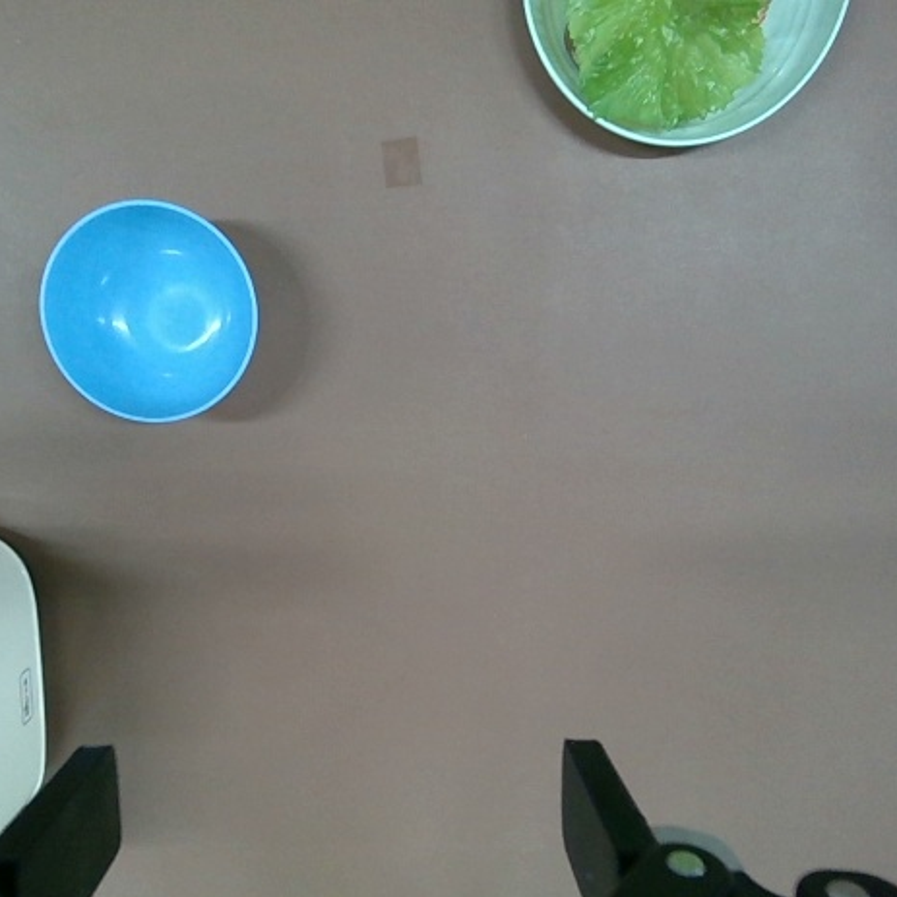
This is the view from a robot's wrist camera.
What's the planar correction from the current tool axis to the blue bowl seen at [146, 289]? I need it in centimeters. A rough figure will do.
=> 16 cm to the left; 16 cm up
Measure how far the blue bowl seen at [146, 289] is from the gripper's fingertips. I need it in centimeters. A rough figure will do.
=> 42 cm
